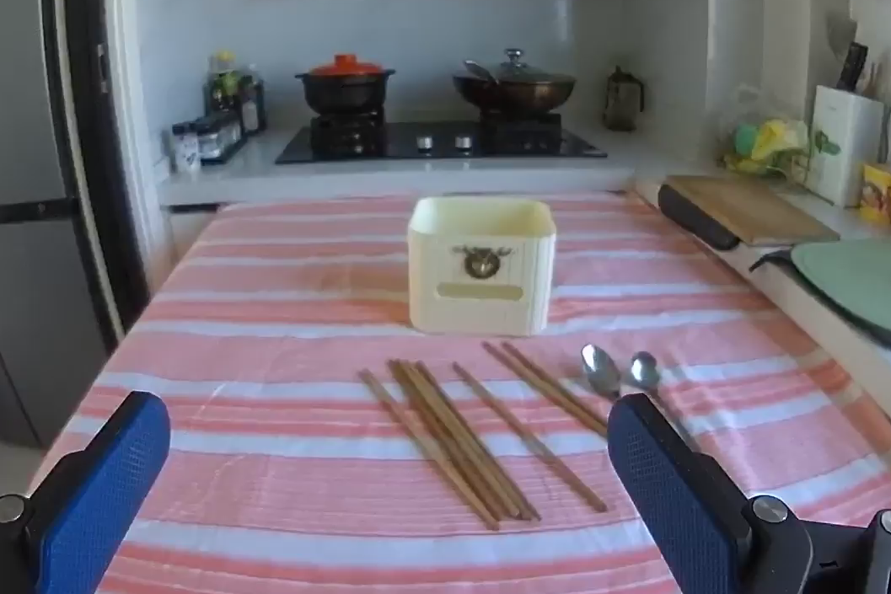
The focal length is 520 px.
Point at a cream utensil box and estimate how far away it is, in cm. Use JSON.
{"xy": [482, 255], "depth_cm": 54.7}
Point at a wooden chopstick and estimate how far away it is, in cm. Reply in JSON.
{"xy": [431, 449], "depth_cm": 42.8}
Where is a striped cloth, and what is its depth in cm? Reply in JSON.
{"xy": [299, 582], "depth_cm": 30.3}
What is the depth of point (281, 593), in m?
0.29
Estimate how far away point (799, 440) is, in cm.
36.4
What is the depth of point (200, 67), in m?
1.29
